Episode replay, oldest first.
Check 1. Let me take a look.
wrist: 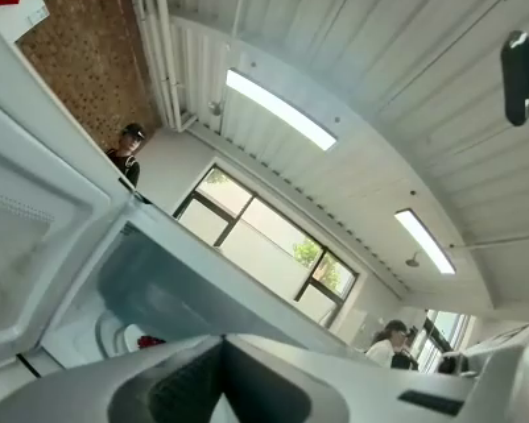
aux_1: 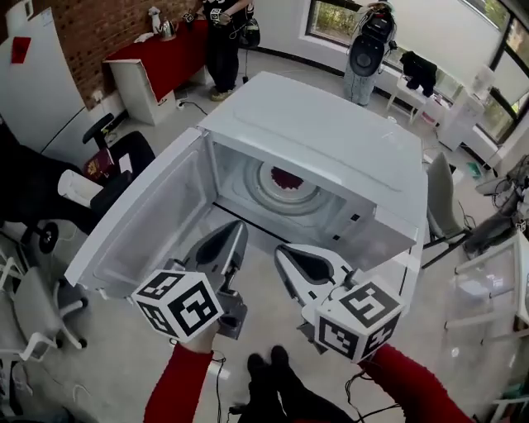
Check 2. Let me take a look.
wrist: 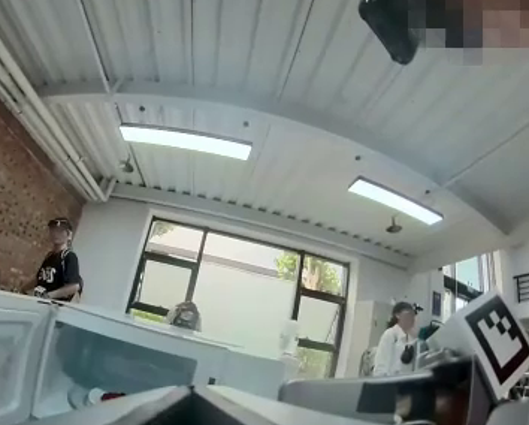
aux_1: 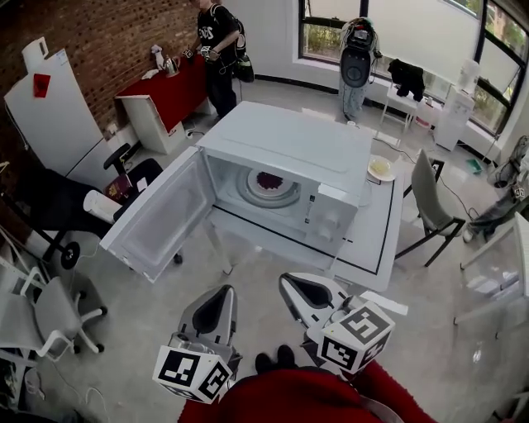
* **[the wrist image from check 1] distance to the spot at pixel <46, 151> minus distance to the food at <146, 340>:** -0.6 ft
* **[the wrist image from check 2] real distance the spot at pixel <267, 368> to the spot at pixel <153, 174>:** 9.8 ft
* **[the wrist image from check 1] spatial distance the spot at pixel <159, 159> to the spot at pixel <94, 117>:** 3.9 ft
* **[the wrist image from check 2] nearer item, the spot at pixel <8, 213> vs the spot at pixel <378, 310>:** the spot at pixel <8, 213>
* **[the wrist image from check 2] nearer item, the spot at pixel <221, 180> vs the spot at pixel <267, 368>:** the spot at pixel <267, 368>
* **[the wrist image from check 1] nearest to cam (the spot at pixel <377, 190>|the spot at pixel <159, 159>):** the spot at pixel <377, 190>
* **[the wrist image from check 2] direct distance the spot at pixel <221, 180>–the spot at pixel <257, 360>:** 8.9 ft
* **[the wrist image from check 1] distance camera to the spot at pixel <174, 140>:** 9.3 ft
